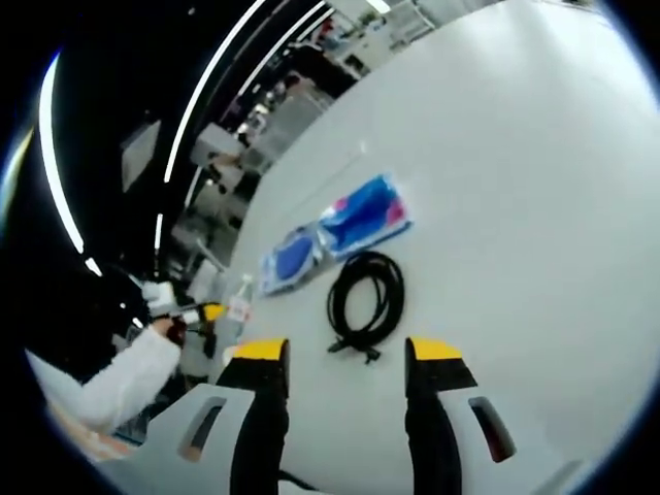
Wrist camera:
- farther one between pixel (171, 141) and the blue bags at (335, 232): pixel (171, 141)
- pixel (338, 389) depth (from camera): 8.1 in
- distance from camera to pixel (403, 87): 16.8 in
- depth of pixel (233, 349): 14.6 in
